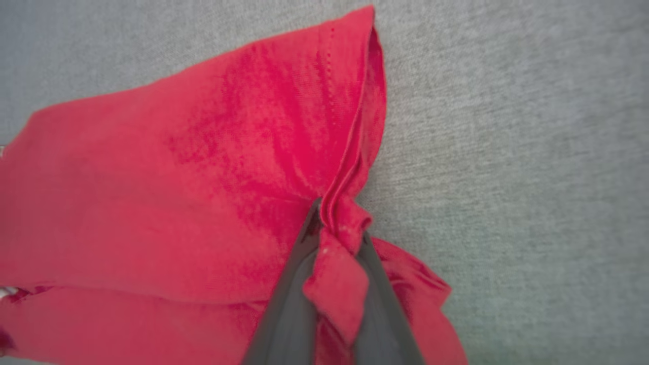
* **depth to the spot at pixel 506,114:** 7.8 cm
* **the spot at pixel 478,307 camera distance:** 8.4 cm
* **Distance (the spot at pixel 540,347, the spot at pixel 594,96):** 8.2 cm
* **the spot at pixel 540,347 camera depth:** 7.9 cm
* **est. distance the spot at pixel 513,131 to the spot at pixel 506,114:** 0.6 cm
